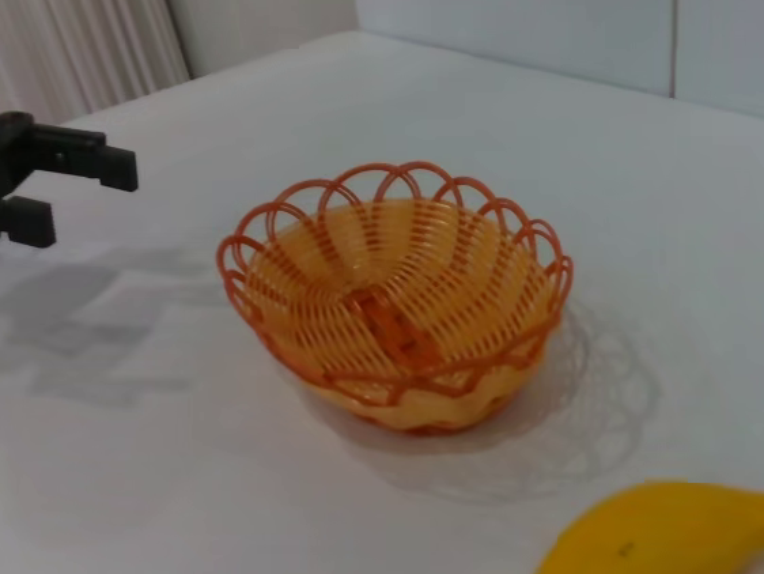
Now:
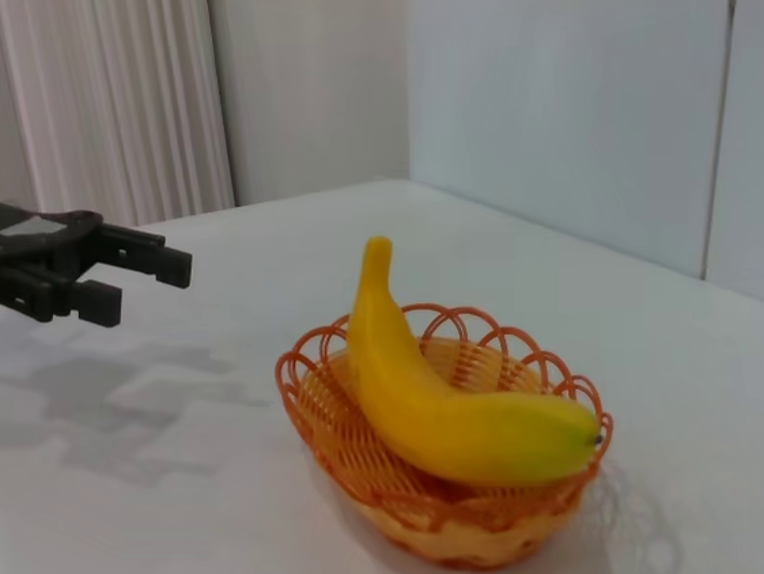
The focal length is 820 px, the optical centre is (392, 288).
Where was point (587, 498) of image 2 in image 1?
[557, 345]
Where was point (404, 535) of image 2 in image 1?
[366, 411]
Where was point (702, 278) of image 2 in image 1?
[671, 96]
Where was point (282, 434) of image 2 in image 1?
[242, 322]
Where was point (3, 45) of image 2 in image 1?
out of view
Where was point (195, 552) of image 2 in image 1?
[161, 454]
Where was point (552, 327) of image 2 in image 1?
[516, 171]
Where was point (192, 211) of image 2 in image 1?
[152, 98]
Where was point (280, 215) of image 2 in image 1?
[227, 89]
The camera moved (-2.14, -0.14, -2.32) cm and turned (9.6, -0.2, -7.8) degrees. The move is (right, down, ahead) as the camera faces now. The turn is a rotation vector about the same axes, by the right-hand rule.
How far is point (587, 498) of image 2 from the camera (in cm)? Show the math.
Same point in image 1: (557, 345)
Lens distortion: small
Corrected for the turn = (557, 345) rotated by (-9.6, 0.2, 7.8) degrees = (546, 509)
Parallax in x = 546 - 587 = -41 px
Pixels from centre = 546 - 392 = 154 px
Depth = (focal length · move right - pixels from centre · move ahead) / parallax = (820 · (-2.14) - 154 · (-2.32)) / (-41) = (-1754.8 - (-357.28)) / (-41) = -1397.52 / (-41) = 34.1 cm
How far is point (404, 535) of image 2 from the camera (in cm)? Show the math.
Same point in image 1: (366, 411)
Lens distortion: small
Corrected for the turn = (366, 411) rotated by (-9.6, 0.2, 7.8) degrees = (341, 551)
Parallax in x = 341 - 404 = -63 px
Pixels from centre = 341 - 392 = -51 px
Depth = (focal length · move right - pixels from centre · move ahead) / parallax = (820 · (-2.14) - (-51) · (-2.32)) / (-63) = (-1754.8 - 118.32) / (-63) = -1873.12 / (-63) = 29.7 cm
